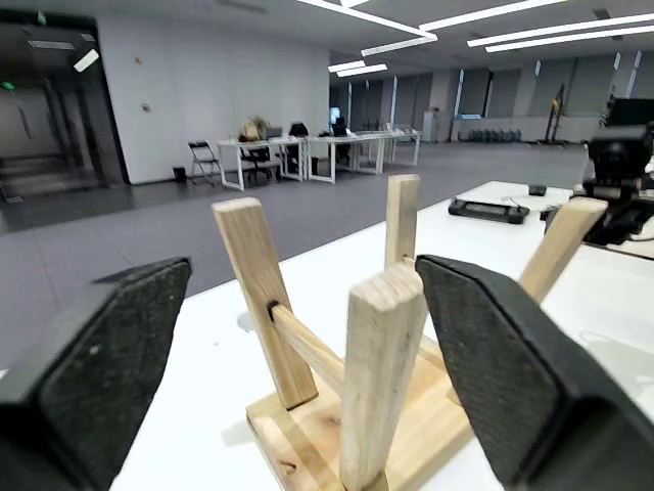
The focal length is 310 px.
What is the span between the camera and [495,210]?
2.731 feet

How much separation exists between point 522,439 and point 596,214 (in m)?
0.181

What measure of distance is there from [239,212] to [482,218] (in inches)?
32.17

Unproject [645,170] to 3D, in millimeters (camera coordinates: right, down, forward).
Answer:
(317, -84, 299)

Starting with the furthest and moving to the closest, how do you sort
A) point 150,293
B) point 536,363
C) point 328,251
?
point 328,251
point 150,293
point 536,363

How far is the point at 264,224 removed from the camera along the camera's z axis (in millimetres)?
214

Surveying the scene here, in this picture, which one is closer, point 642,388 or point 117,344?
point 117,344

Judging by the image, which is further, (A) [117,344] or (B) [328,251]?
(B) [328,251]

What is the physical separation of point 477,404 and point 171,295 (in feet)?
0.284

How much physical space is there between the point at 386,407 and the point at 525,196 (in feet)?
3.676

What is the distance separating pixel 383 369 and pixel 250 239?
4.80 inches

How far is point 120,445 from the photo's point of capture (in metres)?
0.071

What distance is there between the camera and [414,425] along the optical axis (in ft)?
0.861

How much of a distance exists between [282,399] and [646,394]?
14.37 inches

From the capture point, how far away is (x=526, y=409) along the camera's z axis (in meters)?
0.060

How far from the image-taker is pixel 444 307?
3.44 inches

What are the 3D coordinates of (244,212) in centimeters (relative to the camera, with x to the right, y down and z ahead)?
(-5.0, -2.9, 20.1)

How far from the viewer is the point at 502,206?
2.755 feet

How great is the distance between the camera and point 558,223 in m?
0.197

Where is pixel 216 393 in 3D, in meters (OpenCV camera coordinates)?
(-0.109, 0.142, 0.322)

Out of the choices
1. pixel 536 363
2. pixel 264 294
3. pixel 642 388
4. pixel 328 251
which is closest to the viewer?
pixel 536 363

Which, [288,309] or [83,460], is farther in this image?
[288,309]

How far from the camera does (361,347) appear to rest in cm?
13.7
